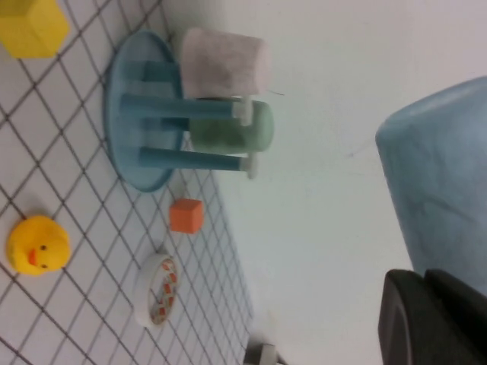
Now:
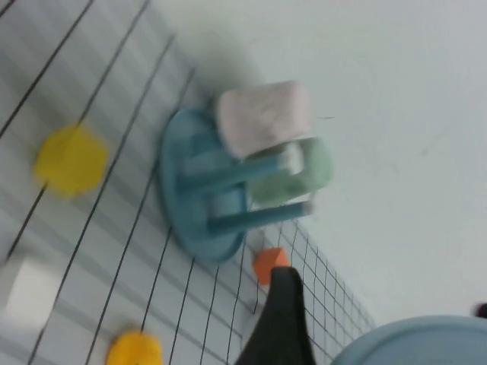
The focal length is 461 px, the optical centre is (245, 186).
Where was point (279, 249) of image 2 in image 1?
[198, 202]
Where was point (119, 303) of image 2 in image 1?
[39, 184]
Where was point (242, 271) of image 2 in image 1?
[158, 209]
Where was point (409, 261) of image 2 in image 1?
[303, 254]
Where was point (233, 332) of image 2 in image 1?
[134, 262]
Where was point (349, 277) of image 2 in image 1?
[246, 256]
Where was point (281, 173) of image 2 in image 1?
[228, 122]
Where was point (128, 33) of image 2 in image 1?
out of view
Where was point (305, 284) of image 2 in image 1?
[207, 247]
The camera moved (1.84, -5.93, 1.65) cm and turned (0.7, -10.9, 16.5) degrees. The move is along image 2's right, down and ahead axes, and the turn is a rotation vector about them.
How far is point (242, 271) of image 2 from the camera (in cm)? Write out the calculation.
In image 1: (158, 209)
Lens distortion: small
Corrected for the turn = (158, 209) rotated by (-0.7, 10.9, -16.5) degrees = (256, 225)
Parallax in y = 225 − 271 = -46 px
Pixels from centre = 225 − 186 = 39 px
Depth = (focal length × move down − pixels from centre × move ahead) ÷ parallax = (461 × (-5.93) − 39 × 1.65) ÷ (-46) = (-2733.73 − 64.35) ÷ (-46) = -2798.08 ÷ (-46) = 60.8 cm
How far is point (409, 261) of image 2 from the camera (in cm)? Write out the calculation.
In image 1: (303, 254)
Lens distortion: small
Corrected for the turn = (303, 254) rotated by (-0.7, 10.9, -16.5) degrees = (413, 230)
Parallax in y = 230 − 261 = -31 px
Pixels from centre = 230 − 186 = 44 px
Depth = (focal length × move down − pixels from centre × move ahead) ÷ parallax = (461 × (-5.93) − 44 × 1.65) ÷ (-31) = (-2733.73 − 72.6) ÷ (-31) = -2806.33 ÷ (-31) = 90.5 cm
